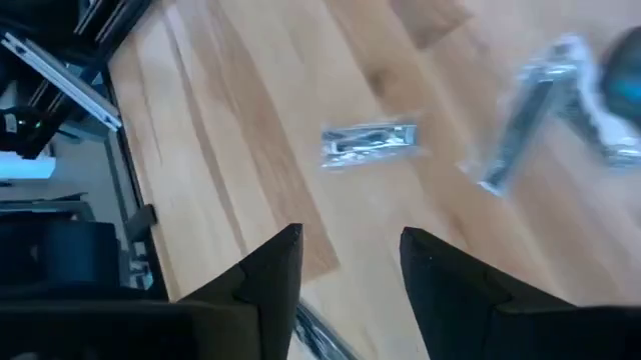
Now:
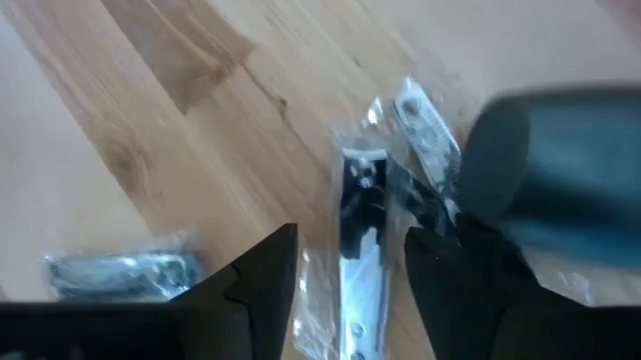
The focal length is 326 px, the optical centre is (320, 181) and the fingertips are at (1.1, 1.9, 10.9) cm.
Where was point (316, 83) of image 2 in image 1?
[509, 36]
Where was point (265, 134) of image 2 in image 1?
[470, 65]
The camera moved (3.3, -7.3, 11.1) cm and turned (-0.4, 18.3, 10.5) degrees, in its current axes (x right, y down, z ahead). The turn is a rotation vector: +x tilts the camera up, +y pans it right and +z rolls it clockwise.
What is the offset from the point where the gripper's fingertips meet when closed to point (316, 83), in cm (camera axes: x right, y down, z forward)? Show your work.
Match in image 1: (509, 36)
Lens distortion: small
Corrected for the turn = (509, 36) rotated by (0.4, -18.3, -10.5) degrees = (364, 29)
Shift in y = 29 − 83 = -54 px
Pixels from centre = 29 − 181 = -152 px
Depth = (focal length × move down − pixels from centre × move ahead) / shift = (326 × (-7.3) − (-152) × 11.1) / (-54) = (-2379.8 − (-1687.2)) / (-54) = -692.6 / (-54) = 12.8 cm
Right of the camera = (x − centre x) × depth / focal length = (316 − 320) × 12.8 / 326 = -0.2 cm
Down from the camera = (y − centre y) × depth / focal length = (83 − 181) × 12.8 / 326 = -3.8 cm
From the fingertips = (right, down, depth) − fingertips = (-0.2, -3.8, 12.8) − (1.1, 1.9, 10.9) = (-1.3, -5.7, 1.9) cm
Between the fingers? no
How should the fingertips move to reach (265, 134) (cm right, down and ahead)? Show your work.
Match in image 1: (470, 65)
Lens distortion: small
Corrected for the turn = (470, 65) rotated by (0.4, -18.3, -10.5) degrees = (336, 57)
Shift in y = 57 − 134 = -77 px
Pixels from centre = 57 − 181 = -124 px
Depth = (focal length × move down − pixels from centre × move ahead) / shift = (326 × (-7.3) − (-124) × 11.1) / (-77) = (-2379.8 − (-1376.4)) / (-77) = -1003.4 / (-77) = 13.0 cm
Right of the camera = (x − centre x) × depth / focal length = (265 − 320) × 13.0 / 326 = -2.2 cm
Down from the camera = (y − centre y) × depth / focal length = (134 − 181) × 13.0 / 326 = -1.9 cm
From the fingertips = (right, down, depth) − fingertips = (-2.2, -1.9, 13.0) − (1.1, 1.9, 10.9) = (-3.3, -3.8, 2.1) cm
Between the fingers? no
